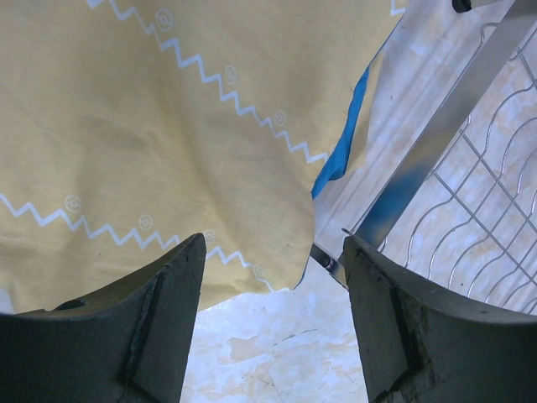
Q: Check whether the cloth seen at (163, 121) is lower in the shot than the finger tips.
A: no
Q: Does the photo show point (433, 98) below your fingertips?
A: no
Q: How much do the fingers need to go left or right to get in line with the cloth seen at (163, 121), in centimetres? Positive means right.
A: -7.5
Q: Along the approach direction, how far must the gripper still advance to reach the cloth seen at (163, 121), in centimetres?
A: 10.0
